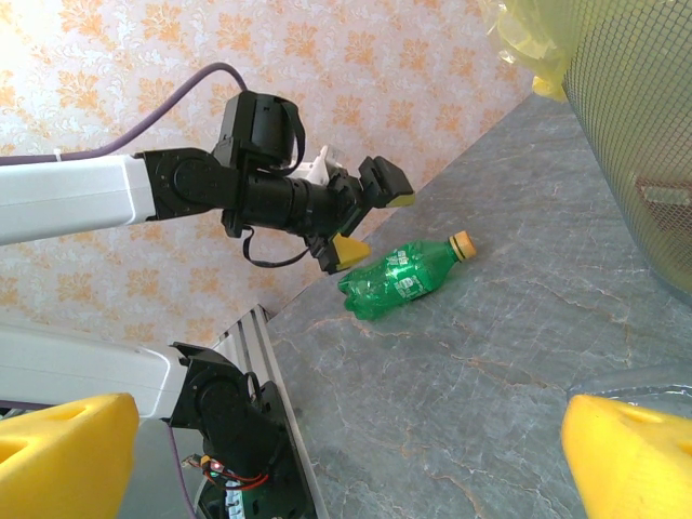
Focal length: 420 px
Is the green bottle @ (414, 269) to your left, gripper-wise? No.
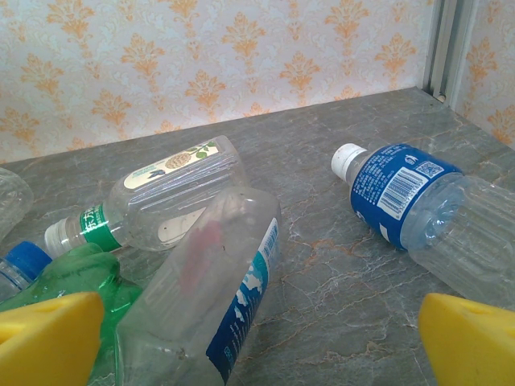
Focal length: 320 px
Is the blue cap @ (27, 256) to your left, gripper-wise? Yes.
